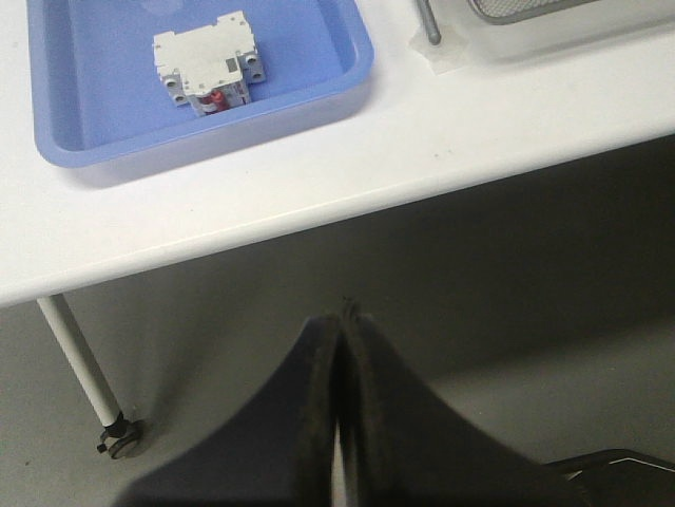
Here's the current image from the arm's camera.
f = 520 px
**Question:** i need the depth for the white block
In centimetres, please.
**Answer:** 38.2 cm.

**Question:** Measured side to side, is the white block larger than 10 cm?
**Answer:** No.

